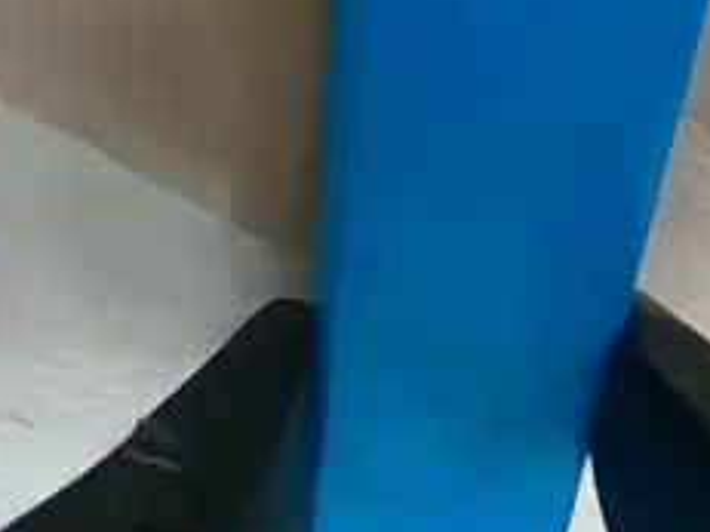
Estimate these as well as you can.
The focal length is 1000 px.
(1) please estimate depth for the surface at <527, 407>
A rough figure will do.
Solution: approx. 102 mm
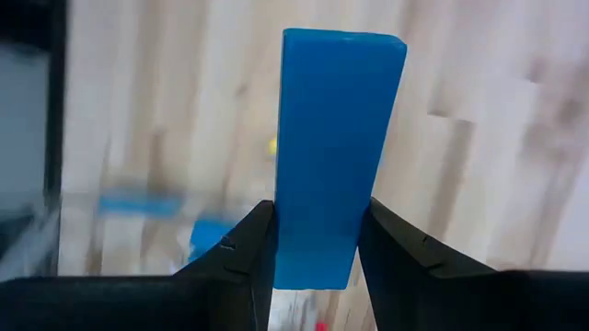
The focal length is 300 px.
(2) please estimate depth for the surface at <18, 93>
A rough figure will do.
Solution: approx. 310 mm
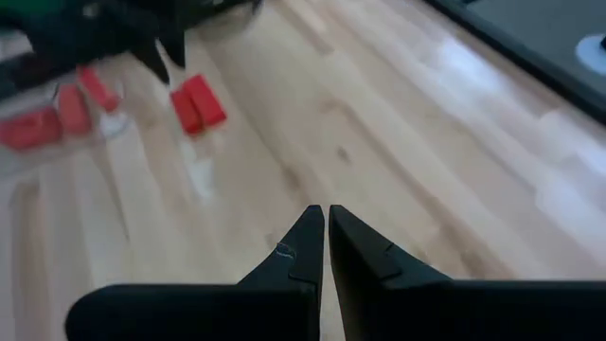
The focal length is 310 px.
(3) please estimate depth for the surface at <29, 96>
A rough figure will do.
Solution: approx. 470 mm
